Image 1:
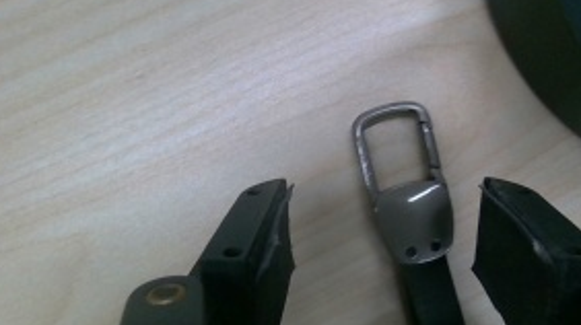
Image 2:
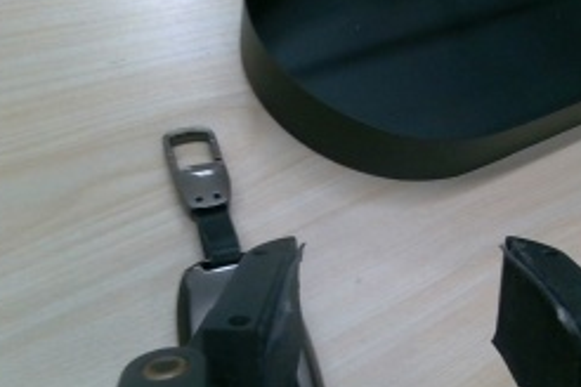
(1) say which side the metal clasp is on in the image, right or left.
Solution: left
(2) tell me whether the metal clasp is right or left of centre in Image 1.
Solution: right
